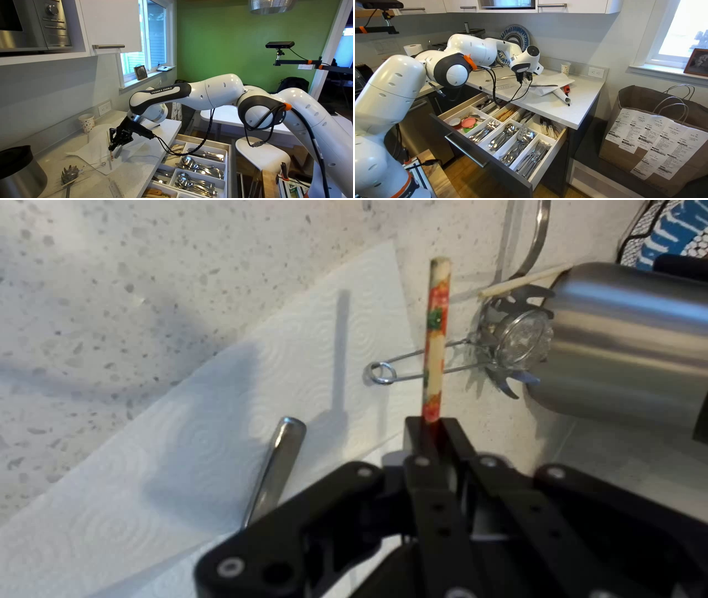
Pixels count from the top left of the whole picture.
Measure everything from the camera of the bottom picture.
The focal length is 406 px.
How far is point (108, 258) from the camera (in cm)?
13.6
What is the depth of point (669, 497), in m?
0.532
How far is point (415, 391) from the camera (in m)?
0.287
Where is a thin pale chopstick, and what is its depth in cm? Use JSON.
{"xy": [435, 339], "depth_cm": 15.5}
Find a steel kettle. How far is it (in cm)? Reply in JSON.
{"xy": [619, 344], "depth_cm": 37.0}
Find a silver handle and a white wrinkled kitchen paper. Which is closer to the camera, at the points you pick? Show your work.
Silver handle: at (276, 465), depth: about 21.0 cm
White wrinkled kitchen paper: at (166, 432), depth: about 16.9 cm
Comparison: 16.9 < 21.0
Closer: white wrinkled kitchen paper
